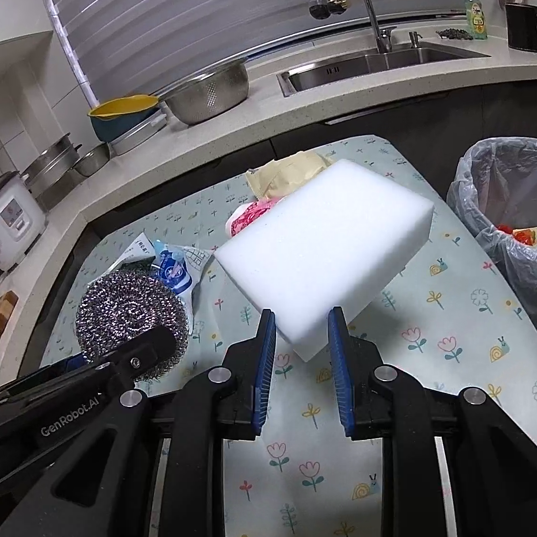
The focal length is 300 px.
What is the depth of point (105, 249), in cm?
52.8
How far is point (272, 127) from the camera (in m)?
0.533
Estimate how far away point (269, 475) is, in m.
0.166
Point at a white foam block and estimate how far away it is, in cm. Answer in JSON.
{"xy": [336, 241], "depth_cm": 13.7}
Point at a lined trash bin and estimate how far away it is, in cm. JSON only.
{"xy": [510, 180], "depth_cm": 37.8}
